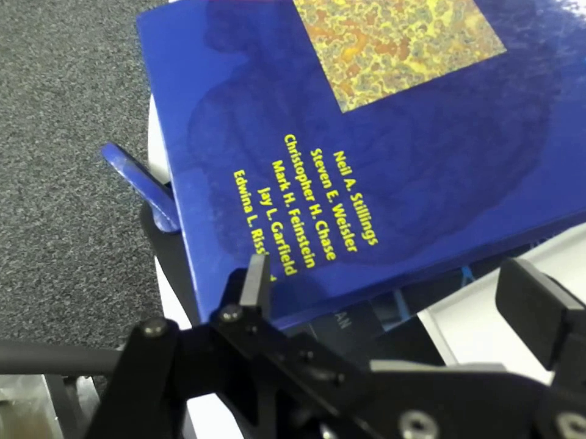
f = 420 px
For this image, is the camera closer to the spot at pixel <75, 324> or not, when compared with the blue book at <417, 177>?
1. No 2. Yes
1
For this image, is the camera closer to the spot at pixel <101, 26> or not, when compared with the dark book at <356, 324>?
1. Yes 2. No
2
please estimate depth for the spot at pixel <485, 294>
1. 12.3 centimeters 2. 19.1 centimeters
2
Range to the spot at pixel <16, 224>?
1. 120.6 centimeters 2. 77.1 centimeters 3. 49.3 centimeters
1
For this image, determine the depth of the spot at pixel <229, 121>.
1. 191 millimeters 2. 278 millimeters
1
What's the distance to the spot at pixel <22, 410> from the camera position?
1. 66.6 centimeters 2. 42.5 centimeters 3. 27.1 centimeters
1
